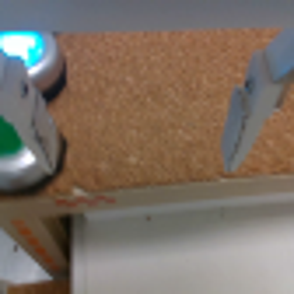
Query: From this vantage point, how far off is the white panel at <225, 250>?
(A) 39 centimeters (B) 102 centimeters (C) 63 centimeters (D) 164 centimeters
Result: (A) 39 centimeters
